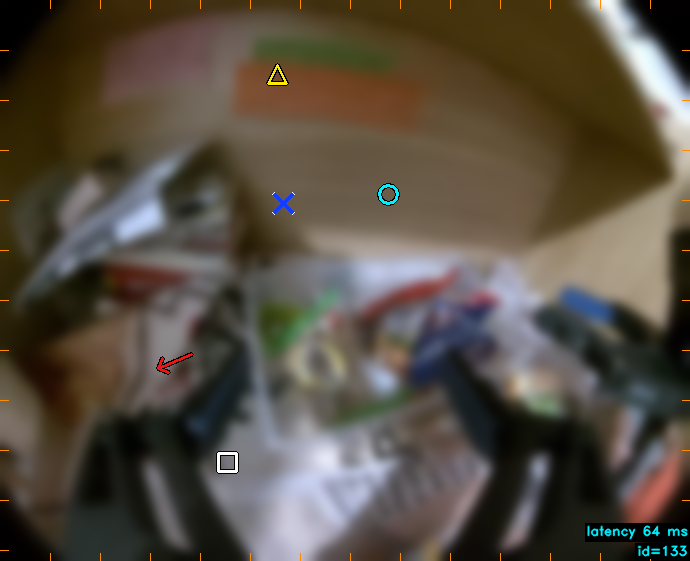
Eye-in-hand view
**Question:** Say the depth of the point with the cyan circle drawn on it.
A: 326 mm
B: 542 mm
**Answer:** A: 326 mm

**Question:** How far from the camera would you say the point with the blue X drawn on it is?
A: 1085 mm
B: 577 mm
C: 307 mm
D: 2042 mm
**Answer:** C: 307 mm

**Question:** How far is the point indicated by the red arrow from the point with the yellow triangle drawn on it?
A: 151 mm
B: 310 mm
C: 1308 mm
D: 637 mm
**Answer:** B: 310 mm

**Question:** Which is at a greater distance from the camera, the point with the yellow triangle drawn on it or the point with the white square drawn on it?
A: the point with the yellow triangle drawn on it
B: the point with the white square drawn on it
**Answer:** A: the point with the yellow triangle drawn on it

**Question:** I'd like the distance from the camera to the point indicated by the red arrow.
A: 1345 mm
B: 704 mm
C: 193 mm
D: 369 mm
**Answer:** C: 193 mm

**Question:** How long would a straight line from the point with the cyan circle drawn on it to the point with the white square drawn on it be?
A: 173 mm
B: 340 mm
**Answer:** B: 340 mm

